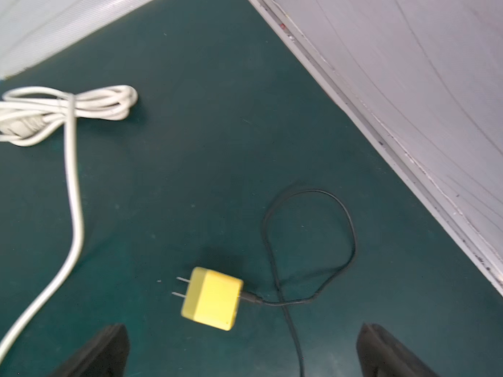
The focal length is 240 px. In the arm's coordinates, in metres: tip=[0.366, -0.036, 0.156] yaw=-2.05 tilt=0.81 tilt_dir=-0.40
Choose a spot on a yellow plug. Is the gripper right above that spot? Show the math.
Yellow plug: at (210, 306)
Going straight down, the gripper lands at: (245, 314)
Offset right in the image ≈ -0.030 m
Offset up in the image ≈ 0.008 m
Image right, in the arm's axes = (cos(yaw), sin(yaw)) = (cos(-2.05), sin(-2.05)) = (-0.461, -0.887)
Image up, in the arm's axes = (-sin(yaw), cos(yaw)) = (0.887, -0.461)
Move = offset right × image right + offset up × image up = -0.030 × (-0.461, -0.887) + 0.008 × (0.887, -0.461) = (0.021, 0.023) m
Goal = tip + move = (0.366, -0.036) + (0.021, 0.023) = (0.387, -0.013) m
Length of the move = √(0.021² + 0.023²) = 0.031 m
Lined up (within 0.02 m)? 0.031 ≥ 0.02, so no
